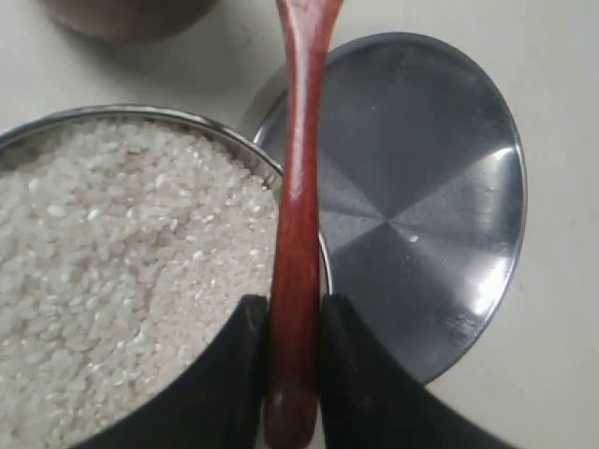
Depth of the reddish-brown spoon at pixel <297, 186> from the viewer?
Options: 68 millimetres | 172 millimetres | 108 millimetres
108 millimetres
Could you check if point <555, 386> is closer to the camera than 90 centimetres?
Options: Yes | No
Yes
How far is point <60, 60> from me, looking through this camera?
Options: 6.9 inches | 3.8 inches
6.9 inches
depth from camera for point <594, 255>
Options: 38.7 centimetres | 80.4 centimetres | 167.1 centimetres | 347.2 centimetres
38.7 centimetres
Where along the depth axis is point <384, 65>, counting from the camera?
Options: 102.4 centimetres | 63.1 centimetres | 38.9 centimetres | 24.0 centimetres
24.0 centimetres
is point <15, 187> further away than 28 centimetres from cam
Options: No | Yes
No
